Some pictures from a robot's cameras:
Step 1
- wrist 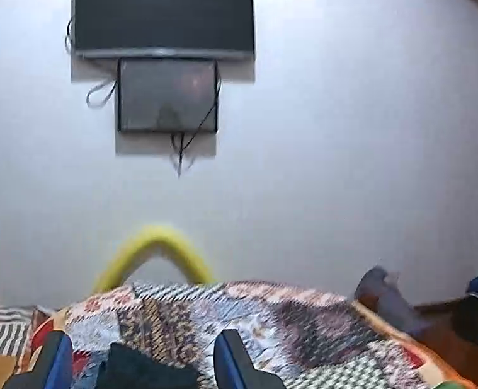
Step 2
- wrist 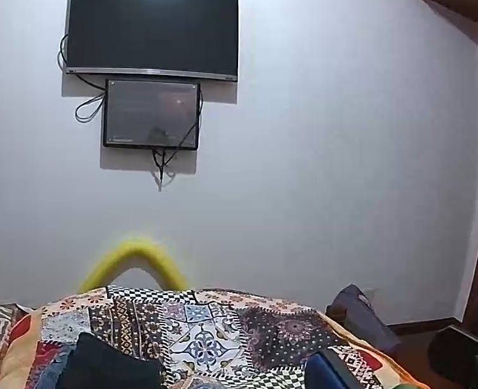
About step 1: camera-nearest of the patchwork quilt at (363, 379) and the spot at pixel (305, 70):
the patchwork quilt at (363, 379)
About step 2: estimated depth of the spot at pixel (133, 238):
166 centimetres
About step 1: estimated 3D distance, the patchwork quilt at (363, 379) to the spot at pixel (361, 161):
128 centimetres
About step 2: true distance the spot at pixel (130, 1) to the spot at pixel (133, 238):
105 centimetres
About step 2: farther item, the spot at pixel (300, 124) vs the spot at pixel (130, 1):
the spot at pixel (300, 124)
